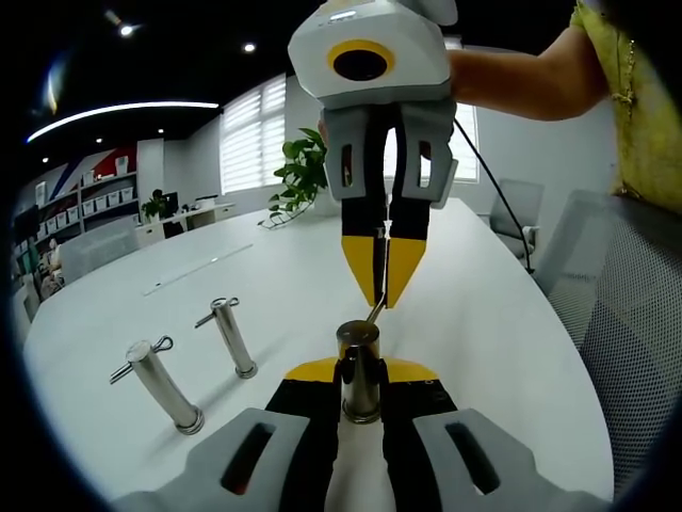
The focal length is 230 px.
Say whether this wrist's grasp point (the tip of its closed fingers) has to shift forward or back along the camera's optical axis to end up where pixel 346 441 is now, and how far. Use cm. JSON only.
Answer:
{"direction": "back", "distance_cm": 2.0}

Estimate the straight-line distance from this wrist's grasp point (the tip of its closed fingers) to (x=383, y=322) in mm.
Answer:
94

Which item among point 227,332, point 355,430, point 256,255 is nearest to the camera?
point 355,430

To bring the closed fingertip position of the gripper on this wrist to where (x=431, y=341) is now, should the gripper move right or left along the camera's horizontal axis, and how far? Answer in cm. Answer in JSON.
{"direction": "right", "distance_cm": 5.9}

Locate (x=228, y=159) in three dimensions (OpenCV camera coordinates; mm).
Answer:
(-2318, -1814, 3284)

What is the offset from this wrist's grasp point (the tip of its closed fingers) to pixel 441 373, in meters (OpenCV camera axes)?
(0.058, 0.024, 0.024)

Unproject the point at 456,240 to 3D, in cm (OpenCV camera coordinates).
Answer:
(22.1, -4.3, 46.4)

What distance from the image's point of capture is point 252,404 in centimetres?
11.5

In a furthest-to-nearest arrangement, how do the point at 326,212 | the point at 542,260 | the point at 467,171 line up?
the point at 467,171 > the point at 326,212 > the point at 542,260

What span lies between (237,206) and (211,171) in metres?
1.133

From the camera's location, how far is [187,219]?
286.8 cm

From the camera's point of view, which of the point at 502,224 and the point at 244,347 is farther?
the point at 502,224

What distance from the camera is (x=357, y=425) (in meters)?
0.106

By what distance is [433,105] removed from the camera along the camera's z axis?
100mm

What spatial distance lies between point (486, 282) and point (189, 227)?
13.096ft

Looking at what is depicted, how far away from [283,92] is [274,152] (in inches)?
37.52

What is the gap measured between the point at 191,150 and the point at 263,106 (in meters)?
2.513

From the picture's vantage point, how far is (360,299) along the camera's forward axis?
0.823ft

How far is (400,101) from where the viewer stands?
0.105 metres

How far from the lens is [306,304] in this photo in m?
0.244

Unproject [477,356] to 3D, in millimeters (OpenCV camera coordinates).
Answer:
(97, 77, 149)

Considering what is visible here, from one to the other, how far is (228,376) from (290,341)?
0.064 meters

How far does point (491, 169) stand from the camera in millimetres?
1826

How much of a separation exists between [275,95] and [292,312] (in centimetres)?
362.0

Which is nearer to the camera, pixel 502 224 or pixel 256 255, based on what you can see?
pixel 256 255

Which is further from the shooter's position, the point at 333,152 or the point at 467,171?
the point at 467,171

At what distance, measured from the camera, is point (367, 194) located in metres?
0.127
